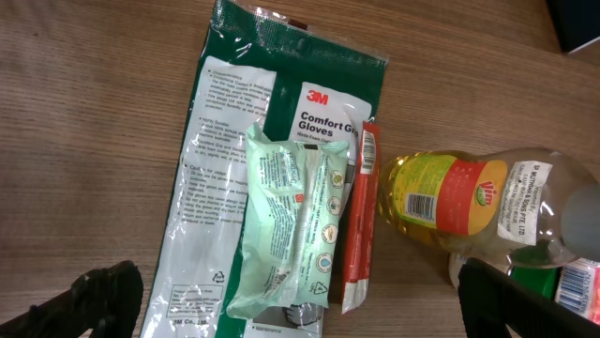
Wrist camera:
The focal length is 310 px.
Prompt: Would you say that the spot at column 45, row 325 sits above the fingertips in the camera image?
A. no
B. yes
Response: A

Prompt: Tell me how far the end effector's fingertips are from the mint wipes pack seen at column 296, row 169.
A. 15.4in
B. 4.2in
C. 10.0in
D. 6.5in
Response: B

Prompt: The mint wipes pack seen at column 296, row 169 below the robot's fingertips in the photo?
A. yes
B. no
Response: B

